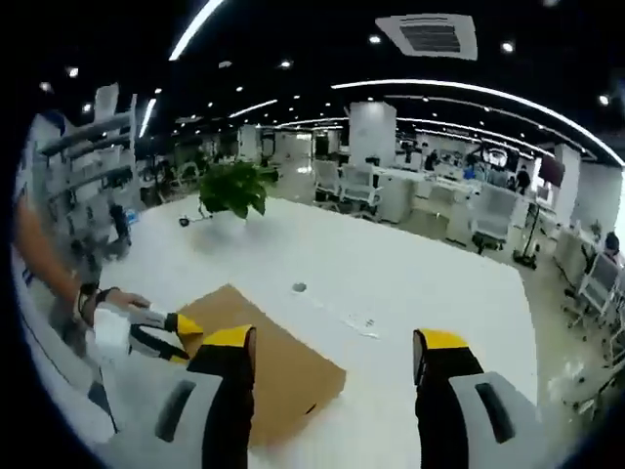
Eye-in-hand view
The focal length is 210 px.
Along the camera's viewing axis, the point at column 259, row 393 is 19 centimetres out.
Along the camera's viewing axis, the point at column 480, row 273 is 60 centimetres out.
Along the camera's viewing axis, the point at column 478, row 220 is 177 centimetres out.
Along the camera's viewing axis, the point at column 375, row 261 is 68 centimetres out.
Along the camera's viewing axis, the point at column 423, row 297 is 51 centimetres out.
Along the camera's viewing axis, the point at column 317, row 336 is 40 centimetres out.
